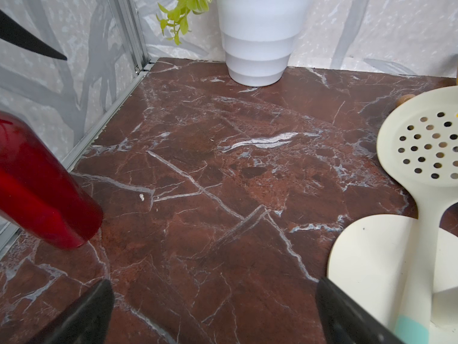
Q: What is the lateral distance, with direction, from the gripper tips to the cream skimmer at [440, 145]? (Unit: cm) Roughly is fine.
A: 22 cm to the right
Q: In the left-right direction, how far is the white pot at [256, 41] from the fingers? (Unit: cm) Roughly is fine.
A: 5 cm to the right
Q: Say the depth of the red spray bottle at [11, 176]. (Unit: cm) Roughly is fine.
A: Approximately 12 cm
Q: need to line the fingers up with the red spray bottle at [11, 176], which way, left or right?
A: Left
